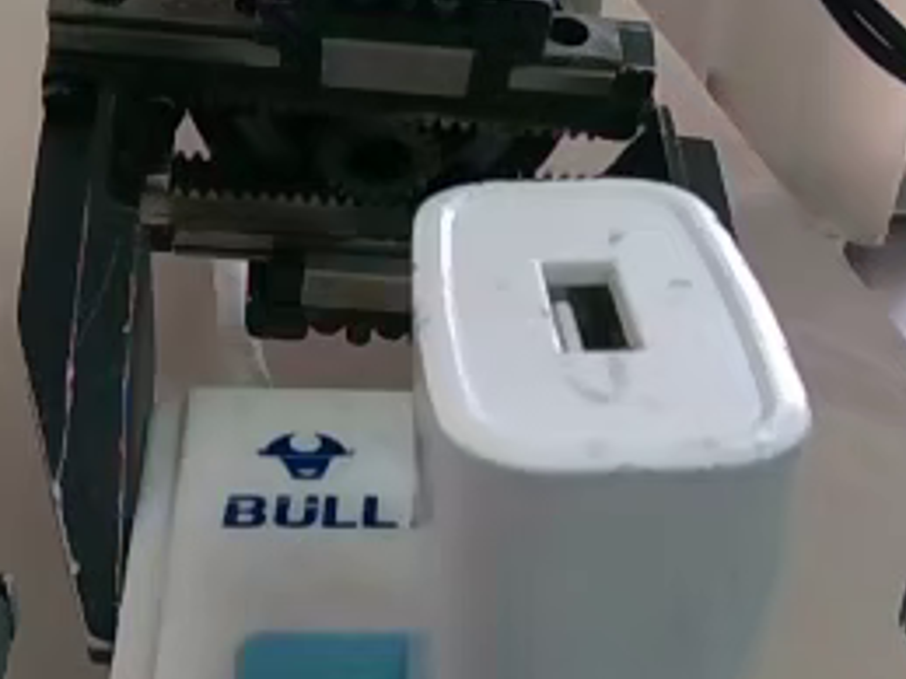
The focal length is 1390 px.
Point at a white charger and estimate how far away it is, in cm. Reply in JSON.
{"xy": [613, 411], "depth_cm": 8.7}
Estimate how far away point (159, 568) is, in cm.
14.5
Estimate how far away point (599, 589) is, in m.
0.088
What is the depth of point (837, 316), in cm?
26.6
